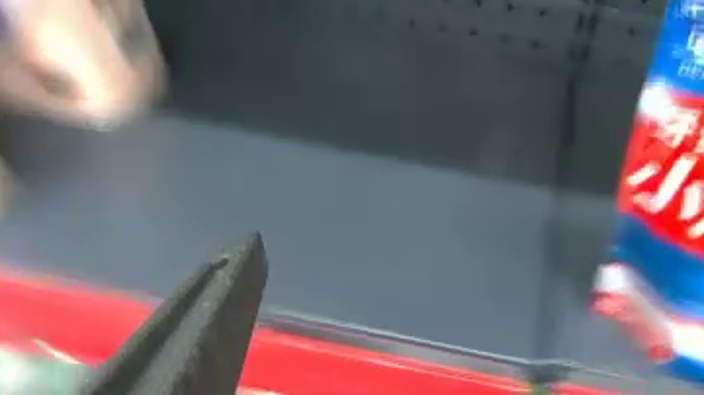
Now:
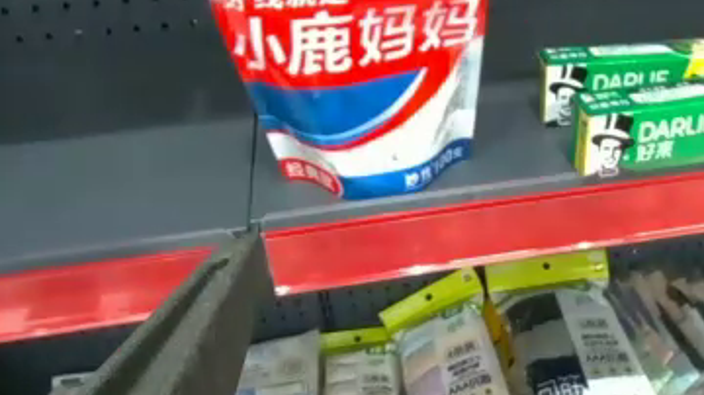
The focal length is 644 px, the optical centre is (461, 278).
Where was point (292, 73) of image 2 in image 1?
[692, 233]
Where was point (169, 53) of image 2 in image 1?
[468, 79]
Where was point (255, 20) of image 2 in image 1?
[684, 162]
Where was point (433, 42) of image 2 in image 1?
out of view
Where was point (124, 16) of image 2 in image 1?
[432, 21]
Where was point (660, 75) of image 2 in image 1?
out of view
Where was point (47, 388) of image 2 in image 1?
hidden
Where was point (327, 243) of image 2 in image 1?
out of view
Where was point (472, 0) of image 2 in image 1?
out of view
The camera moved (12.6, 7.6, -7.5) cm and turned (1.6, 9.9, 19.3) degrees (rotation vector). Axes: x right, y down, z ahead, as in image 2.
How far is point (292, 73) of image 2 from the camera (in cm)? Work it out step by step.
Match in image 1: (692, 233)
Lens distortion: small
Without the rotation = (692, 233) rotated by (-1.6, -9.9, -19.3) degrees = (551, 200)
Parallax in x = 551 - 292 = 259 px
Pixels from centre = 551 - 461 = 90 px
Depth = (focal length · move right - pixels from centre · move ahead) / parallax = (644 · 12.6 - 90 · (-7.5)) / 259 = (8114.4 - (-675)) / 259 = 8789.4 / 259 = 33.9 cm
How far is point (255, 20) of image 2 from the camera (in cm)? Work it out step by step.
Match in image 1: (684, 162)
Lens distortion: small
Without the rotation = (684, 162) rotated by (-1.6, -9.9, -19.3) degrees = (521, 138)
Parallax in x = 521 - 255 = 266 px
Pixels from centre = 521 - 461 = 60 px
Depth = (focal length · move right - pixels from centre · move ahead) / parallax = (644 · 12.6 - 60 · (-7.5)) / 266 = (8114.4 - (-450)) / 266 = 8564.4 / 266 = 32.2 cm
